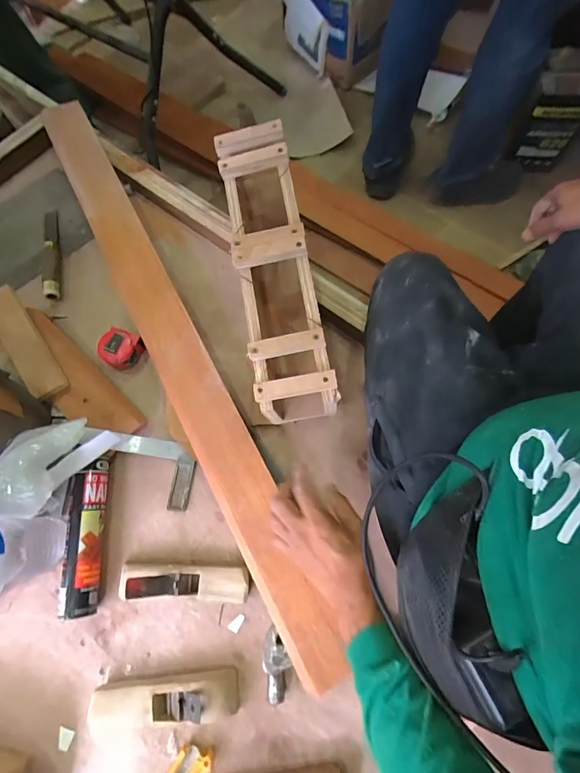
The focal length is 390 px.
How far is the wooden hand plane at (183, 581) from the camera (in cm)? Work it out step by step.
Endpoints: (119, 580), (249, 585)
Physical size ≈ 17.9 cm
Size in pixels = √((249 - 119)² + (585 - 580)²) = 130 px
Distance = focal length × physical size / size in pixels = 390 × 17.9 / 130 = 53.7 cm
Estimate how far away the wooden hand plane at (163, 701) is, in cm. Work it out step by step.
Endpoints: (88, 709), (239, 693)
Physical size ≈ 19.7 cm
Size in pixels = √((239 - 88)² + (709 - 693)²) = 152 px
Distance = focal length × physical size / size in pixels = 390 × 19.7 / 152 = 50.5 cm
